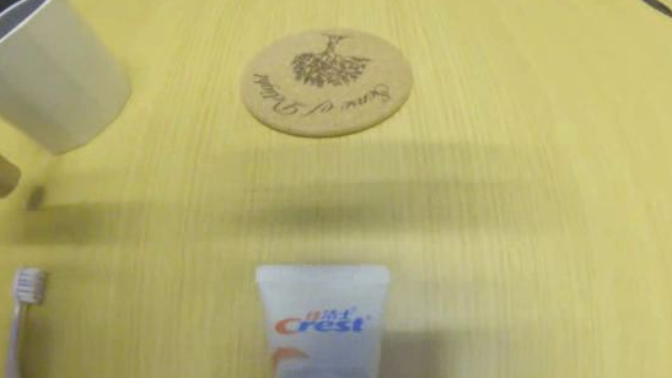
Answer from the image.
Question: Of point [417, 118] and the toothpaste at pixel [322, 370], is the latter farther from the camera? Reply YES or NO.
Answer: NO.

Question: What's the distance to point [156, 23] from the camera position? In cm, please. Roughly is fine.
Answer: Approximately 25 cm.

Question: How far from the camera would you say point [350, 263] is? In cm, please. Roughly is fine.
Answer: Approximately 15 cm.

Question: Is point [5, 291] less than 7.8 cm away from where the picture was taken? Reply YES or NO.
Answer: NO.

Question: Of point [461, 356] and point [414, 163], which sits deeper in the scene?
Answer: Point [414, 163].

